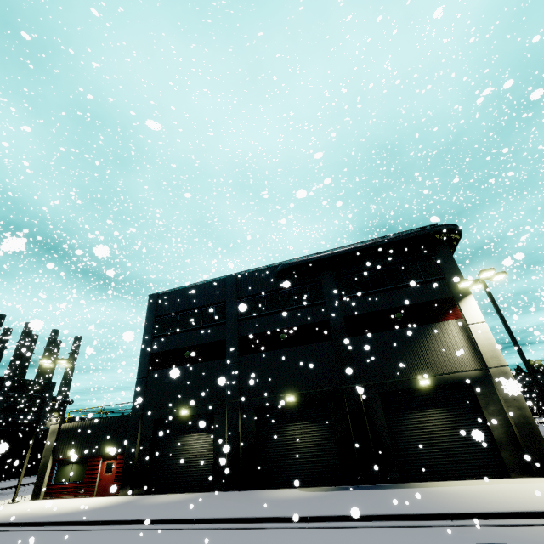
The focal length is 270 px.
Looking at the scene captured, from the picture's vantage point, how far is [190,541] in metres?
9.98

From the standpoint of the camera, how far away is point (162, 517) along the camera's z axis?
480 inches

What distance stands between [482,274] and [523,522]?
11.4 metres

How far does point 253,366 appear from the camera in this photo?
19.5 meters

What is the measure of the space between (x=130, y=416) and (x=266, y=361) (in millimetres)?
11514

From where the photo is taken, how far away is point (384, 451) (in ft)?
49.3

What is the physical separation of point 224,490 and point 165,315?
13756mm

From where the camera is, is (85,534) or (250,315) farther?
(250,315)

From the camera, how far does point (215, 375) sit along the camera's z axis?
20.2m

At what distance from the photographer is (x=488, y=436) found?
46.7ft

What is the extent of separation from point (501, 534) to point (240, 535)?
8430 mm

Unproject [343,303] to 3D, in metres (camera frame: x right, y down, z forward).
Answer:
(5.16, 2.29, 19.53)

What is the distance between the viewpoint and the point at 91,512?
1466 cm

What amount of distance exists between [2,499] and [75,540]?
21624mm

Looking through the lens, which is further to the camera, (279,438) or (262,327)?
(262,327)

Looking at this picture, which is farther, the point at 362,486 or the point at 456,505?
the point at 362,486

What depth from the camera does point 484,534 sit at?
8203 mm

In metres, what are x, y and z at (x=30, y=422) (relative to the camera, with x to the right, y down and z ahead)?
(-44.20, 27.42, 49.72)

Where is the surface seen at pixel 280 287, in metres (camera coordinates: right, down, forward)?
(0.65, 1.26, 21.78)

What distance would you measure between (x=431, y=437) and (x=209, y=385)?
14271mm

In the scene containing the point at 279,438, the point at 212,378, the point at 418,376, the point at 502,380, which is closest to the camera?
the point at 502,380

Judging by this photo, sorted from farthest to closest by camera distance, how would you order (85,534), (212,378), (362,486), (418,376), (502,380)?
(212,378) → (418,376) → (362,486) → (85,534) → (502,380)

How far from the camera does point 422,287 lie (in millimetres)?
18344
